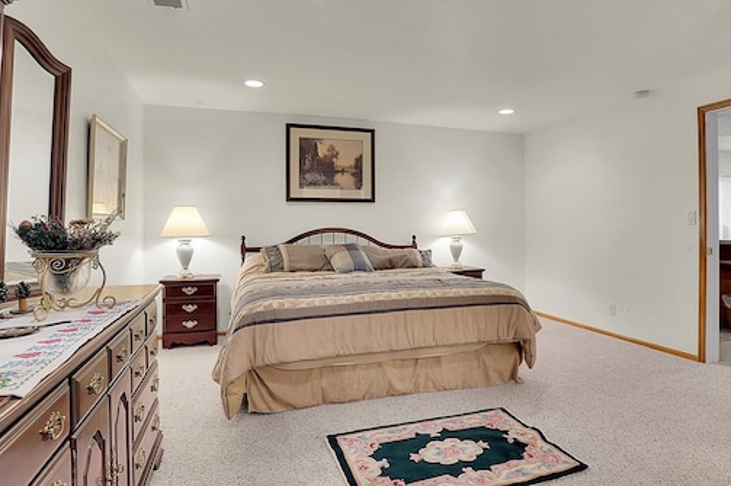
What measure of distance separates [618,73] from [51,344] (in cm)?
411

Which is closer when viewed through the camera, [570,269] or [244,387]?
[244,387]

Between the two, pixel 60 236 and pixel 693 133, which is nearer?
pixel 60 236

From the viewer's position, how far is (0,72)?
1.68 metres

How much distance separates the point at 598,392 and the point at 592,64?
2.48 metres

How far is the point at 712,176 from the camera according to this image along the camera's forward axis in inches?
143

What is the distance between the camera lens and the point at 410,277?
3869 millimetres

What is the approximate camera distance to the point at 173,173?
15.6 ft

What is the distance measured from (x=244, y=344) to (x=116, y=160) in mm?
1927

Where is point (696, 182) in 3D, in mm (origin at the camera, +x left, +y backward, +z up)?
(-2900, -3686, 528)

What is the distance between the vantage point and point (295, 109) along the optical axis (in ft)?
15.8

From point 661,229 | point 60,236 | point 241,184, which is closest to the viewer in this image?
point 60,236

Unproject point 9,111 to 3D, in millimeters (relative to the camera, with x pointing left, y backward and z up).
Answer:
(1365, -1751, 509)

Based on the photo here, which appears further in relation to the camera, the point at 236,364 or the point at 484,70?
the point at 484,70

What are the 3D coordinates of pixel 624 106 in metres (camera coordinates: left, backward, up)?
(-2.68, -4.37, 1.41)

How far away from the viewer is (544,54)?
125 inches

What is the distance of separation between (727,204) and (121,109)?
8.02 m

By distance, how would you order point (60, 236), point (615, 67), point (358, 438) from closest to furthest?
point (60, 236)
point (358, 438)
point (615, 67)

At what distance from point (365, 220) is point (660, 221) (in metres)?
3.07

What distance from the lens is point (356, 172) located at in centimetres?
520

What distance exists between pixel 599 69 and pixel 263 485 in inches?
146

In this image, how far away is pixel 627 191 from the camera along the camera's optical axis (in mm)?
4376

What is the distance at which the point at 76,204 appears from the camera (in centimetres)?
273
